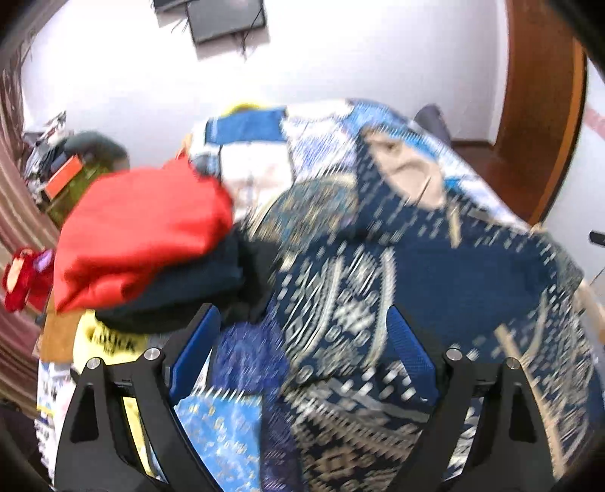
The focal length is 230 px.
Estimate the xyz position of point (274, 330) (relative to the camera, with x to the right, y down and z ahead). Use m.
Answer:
(-0.035, 0.104, 0.264)

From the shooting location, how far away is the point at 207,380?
0.232 metres

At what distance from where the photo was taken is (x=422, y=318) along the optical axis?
0.212m

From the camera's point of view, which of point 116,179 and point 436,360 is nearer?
point 436,360

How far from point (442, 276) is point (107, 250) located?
1.192ft

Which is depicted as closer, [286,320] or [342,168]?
[286,320]

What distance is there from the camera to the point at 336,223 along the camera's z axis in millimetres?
344

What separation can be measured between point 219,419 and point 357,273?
0.241 meters

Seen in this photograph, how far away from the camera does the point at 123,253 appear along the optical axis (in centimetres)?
17.0

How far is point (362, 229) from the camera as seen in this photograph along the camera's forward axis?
0.290 metres

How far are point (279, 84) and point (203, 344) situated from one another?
137.3cm

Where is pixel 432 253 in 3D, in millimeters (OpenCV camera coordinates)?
(165, 12, 265)

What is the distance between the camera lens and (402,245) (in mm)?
275

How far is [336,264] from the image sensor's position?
278mm

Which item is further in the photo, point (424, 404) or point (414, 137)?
point (414, 137)

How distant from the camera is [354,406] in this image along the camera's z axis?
0.161 metres

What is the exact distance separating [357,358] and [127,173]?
404 mm
